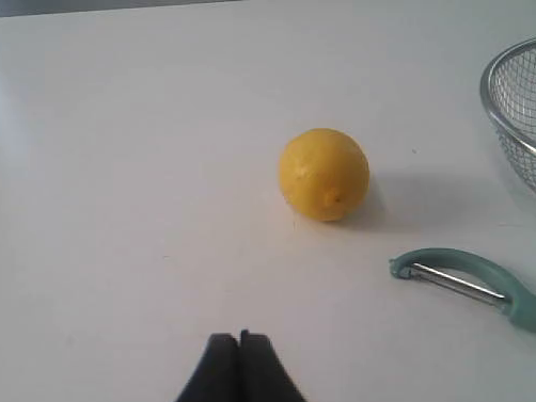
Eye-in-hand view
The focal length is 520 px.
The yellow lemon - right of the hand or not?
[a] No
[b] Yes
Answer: b
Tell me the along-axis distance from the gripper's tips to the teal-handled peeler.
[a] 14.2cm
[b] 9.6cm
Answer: a
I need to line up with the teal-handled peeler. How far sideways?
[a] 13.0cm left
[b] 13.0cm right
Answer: b
